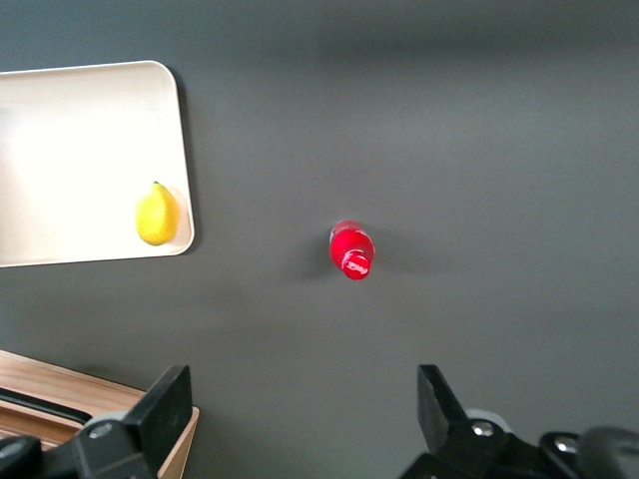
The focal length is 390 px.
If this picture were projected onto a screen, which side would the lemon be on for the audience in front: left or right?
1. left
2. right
1.
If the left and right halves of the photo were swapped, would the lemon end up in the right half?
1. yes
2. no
1.
